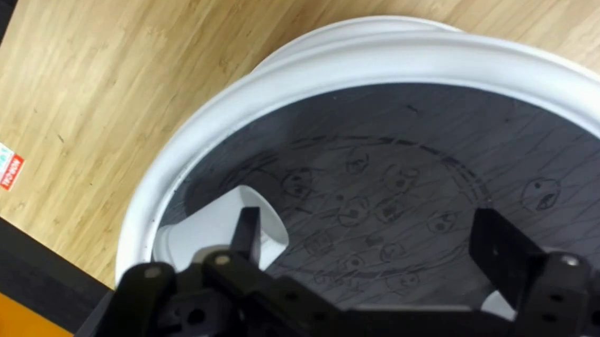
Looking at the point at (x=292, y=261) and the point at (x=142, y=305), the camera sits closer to the point at (x=142, y=305).
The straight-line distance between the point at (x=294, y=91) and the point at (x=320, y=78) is 0.011 m.
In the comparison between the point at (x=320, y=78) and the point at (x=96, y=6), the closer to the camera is the point at (x=320, y=78).
